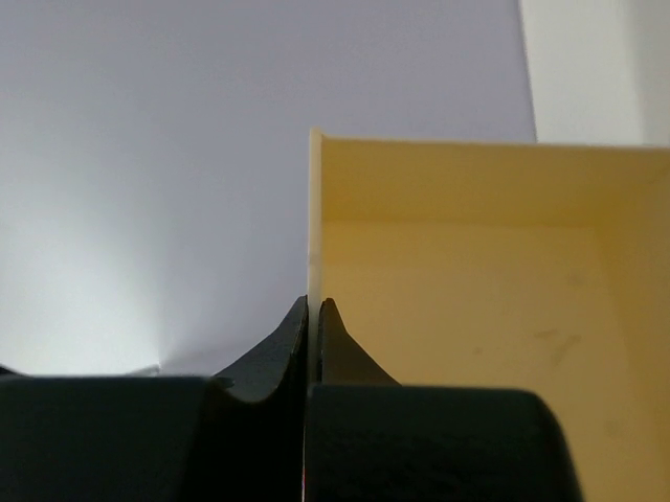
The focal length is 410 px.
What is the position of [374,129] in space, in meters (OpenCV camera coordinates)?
(0.050, -0.153, 0.504)

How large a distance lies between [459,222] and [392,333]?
0.222 ft

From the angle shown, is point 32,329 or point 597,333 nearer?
point 597,333

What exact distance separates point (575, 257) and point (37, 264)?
30.44 inches

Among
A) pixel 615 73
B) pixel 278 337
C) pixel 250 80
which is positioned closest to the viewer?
pixel 278 337

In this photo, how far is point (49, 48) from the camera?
0.424 meters

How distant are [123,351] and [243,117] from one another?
0.617 m

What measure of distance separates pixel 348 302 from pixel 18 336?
93.8 centimetres

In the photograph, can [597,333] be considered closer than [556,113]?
Yes

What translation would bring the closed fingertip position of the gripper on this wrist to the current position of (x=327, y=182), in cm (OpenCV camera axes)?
(0.3, -4.9, 3.3)

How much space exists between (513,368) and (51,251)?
27.88 inches

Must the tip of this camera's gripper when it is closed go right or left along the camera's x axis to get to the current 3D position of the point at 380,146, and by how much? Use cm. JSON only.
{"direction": "right", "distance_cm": 2.5}

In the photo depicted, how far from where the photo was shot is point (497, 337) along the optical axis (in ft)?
0.675

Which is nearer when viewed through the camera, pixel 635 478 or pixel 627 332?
pixel 635 478

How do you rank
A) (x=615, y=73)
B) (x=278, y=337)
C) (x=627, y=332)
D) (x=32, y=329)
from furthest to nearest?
(x=32, y=329)
(x=615, y=73)
(x=627, y=332)
(x=278, y=337)

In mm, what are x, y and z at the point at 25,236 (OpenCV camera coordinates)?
(-477, -26, 627)

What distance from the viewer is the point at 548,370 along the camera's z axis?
0.201 metres

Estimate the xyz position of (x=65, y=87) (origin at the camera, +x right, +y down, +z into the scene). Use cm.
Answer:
(-30.0, -18.7, 45.4)

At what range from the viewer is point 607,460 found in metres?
0.185

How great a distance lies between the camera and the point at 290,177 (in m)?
0.557

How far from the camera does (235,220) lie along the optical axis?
604mm

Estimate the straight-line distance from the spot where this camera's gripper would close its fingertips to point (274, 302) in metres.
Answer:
0.588

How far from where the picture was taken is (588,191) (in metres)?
0.198

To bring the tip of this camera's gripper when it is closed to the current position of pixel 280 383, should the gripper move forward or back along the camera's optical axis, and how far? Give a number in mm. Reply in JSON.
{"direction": "back", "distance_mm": 77}

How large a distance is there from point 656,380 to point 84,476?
0.238 metres

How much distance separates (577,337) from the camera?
20.8cm

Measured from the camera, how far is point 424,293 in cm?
20.5
